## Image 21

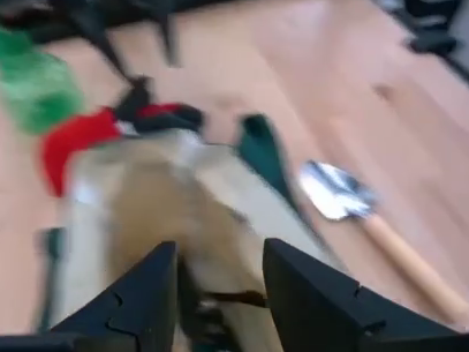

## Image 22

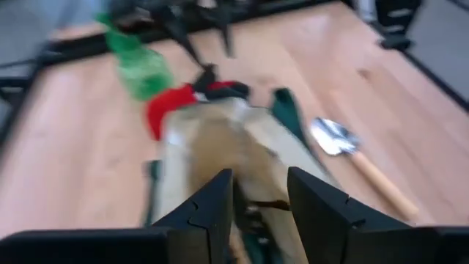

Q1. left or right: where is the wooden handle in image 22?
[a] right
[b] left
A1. a

